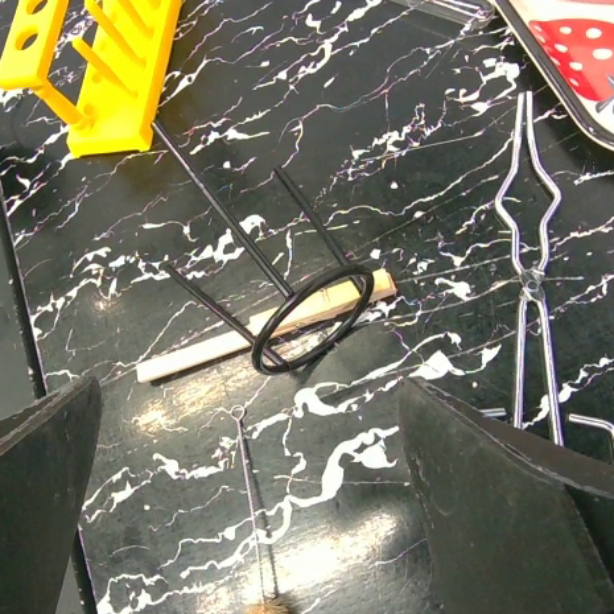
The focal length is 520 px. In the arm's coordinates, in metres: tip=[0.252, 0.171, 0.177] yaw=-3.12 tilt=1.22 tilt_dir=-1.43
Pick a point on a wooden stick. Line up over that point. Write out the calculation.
Wooden stick: at (334, 300)
Spot straight below the gripper: (344, 445)
Error right in the image ≈ 0.003 m
Error up in the image ≈ 0.083 m
Image right, in the arm's axes = (cos(yaw), sin(yaw)) = (cos(-3.12), sin(-3.12)) = (-1.000, -0.022)
Image up, in the arm's axes = (-sin(yaw), cos(yaw)) = (0.022, -1.000)
Move = error right × image right + error up × image up = 0.003 × (-1.000, -0.022) + 0.083 × (0.022, -1.000) = (-0.001, -0.083) m
Target = tip + move = (0.252, 0.171) + (-0.001, -0.083) = (0.251, 0.088) m
Distance to move = √((-0.001)² + (-0.083)²) = 0.083 m
Already lined up (within 0.02 m)? 0.083 ≥ 0.02, so no
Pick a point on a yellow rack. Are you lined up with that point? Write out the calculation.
Yellow rack: at (126, 58)
Spot straight below the gripper: (344, 445)
Error right in the image ≈ -0.160 m
Error up in the image ≈ 0.327 m
Image right, in the arm's axes = (cos(yaw), sin(yaw)) = (cos(-3.12), sin(-3.12)) = (-1.000, -0.022)
Image up, in the arm's axes = (-sin(yaw), cos(yaw)) = (0.022, -1.000)
Move = error right × image right + error up × image up = -0.160 × (-1.000, -0.022) + 0.327 × (0.022, -1.000) = (0.167, -0.323) m
Target = tip + move = (0.252, 0.171) + (0.167, -0.323) = (0.419, -0.152) m
Distance to move = √(0.167² + (-0.323)²) = 0.364 m
Lined up (within 0.02 m)? 0.364 ≥ 0.02, so no
